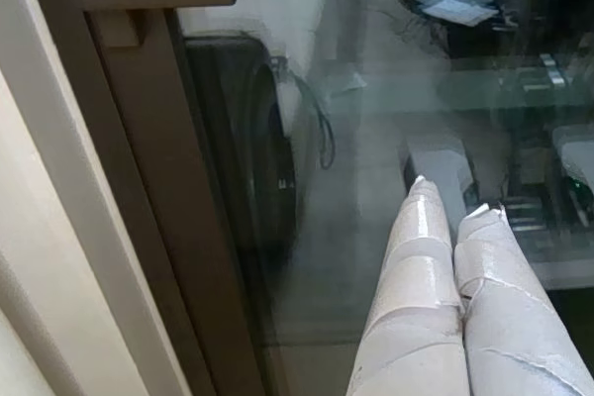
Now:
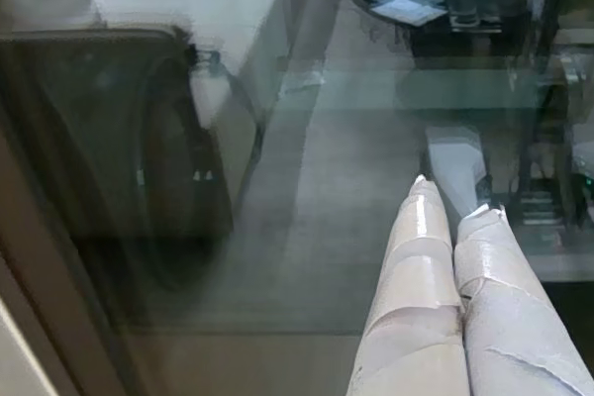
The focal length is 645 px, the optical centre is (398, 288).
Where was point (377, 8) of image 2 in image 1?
[426, 9]
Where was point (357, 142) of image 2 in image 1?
[401, 145]
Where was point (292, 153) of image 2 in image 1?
[338, 159]
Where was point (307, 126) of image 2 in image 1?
[353, 132]
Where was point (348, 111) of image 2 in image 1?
[393, 116]
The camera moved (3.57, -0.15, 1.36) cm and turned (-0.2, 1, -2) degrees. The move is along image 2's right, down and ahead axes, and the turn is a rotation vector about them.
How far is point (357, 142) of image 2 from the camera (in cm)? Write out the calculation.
In image 1: (401, 145)
Lens distortion: small
Without the rotation = (401, 145) rotated by (0.2, -1, 2) degrees = (395, 143)
Parallax in x = 395 − 357 = 38 px
Pixels from centre = 395 − 398 = -3 px
Depth = (focal length × move right − pixels from centre × move ahead) ÷ parallax = (645 × 3.57 − (-3) × 1.36) ÷ 38 = (2302.65 − (-4.08)) ÷ 38 = 2306.73 ÷ 38 = 60.7 cm
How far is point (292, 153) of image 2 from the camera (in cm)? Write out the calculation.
In image 1: (338, 159)
Lens distortion: small
Without the rotation = (338, 159) rotated by (0.2, -1, 2) degrees = (331, 154)
Parallax in x = 331 − 292 = 39 px
Pixels from centre = 331 − 398 = -67 px
Depth = (focal length × move right − pixels from centre × move ahead) ÷ parallax = (645 × 3.57 − (-67) × 1.36) ÷ 39 = (2302.65 − (-91.12)) ÷ 39 = 2393.77 ÷ 39 = 61.4 cm
